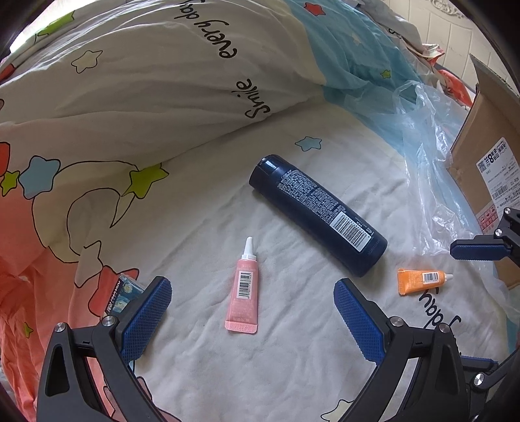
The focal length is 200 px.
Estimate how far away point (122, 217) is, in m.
0.202
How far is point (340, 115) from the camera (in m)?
0.253
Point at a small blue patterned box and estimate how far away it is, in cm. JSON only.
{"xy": [119, 295], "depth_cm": 13.6}
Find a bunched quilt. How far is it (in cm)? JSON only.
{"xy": [162, 75], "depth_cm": 14.2}
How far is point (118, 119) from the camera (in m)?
0.148
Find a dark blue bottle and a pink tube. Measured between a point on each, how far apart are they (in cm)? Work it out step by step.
Dark blue bottle: at (316, 213), depth ≈ 15.2 cm
Pink tube: at (244, 294), depth ≈ 14.4 cm
Gap across the image ≈ 8.3 cm
Depth gap = 15.2 − 14.4 = 0.8 cm
Straight-line distance = √(gap across the image² + depth gap²) = √(8.3² + 0.8²) = 8.3 cm
